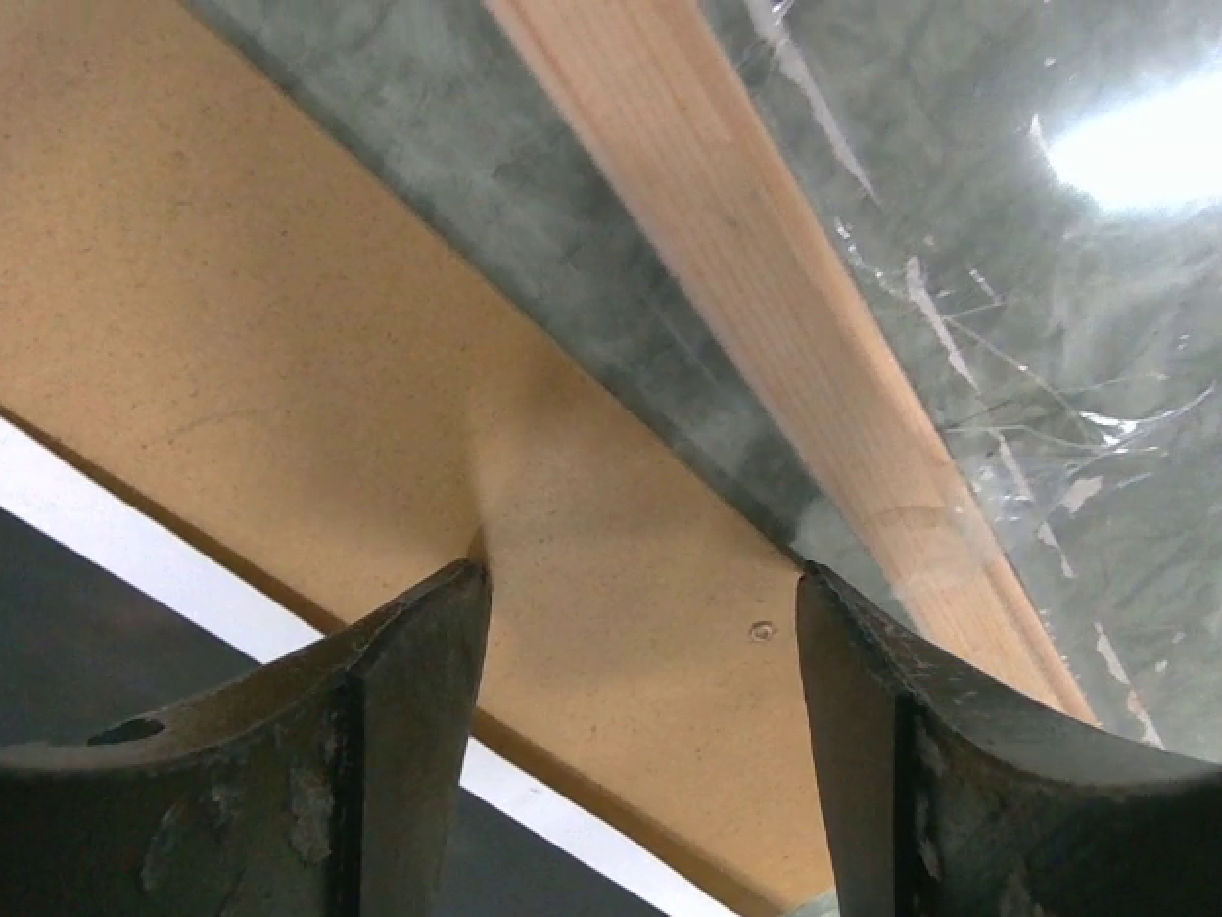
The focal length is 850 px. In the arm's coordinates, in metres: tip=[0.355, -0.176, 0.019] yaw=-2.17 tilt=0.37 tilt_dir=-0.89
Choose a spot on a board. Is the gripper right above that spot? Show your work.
Board: at (237, 294)
Going straight down, the gripper lands at: (635, 547)
Gap right in the picture ≈ -0.057 m
Gap up in the picture ≈ 0.050 m
Picture right, in the arm's axes = (cos(yaw), sin(yaw)) = (cos(-2.17), sin(-2.17)) = (-0.564, -0.826)
Picture up, in the arm's axes = (-sin(yaw), cos(yaw)) = (0.826, -0.564)
Move = gap right × picture right + gap up × picture up = -0.057 × (-0.564, -0.826) + 0.050 × (0.826, -0.564) = (0.073, 0.019) m
New position = tip + move = (0.355, -0.176) + (0.073, 0.019) = (0.428, -0.157) m
Distance to move = √(0.073² + 0.019²) = 0.075 m
Lined up (within 0.02 m)? 0.075 ≥ 0.02, so no
